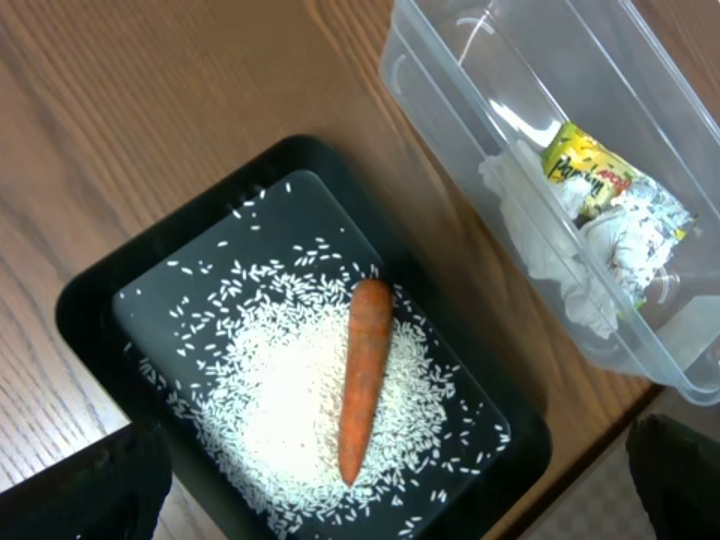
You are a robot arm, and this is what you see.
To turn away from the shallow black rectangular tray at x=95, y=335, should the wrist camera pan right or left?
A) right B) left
A) right
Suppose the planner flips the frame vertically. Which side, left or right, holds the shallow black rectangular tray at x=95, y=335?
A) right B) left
B) left
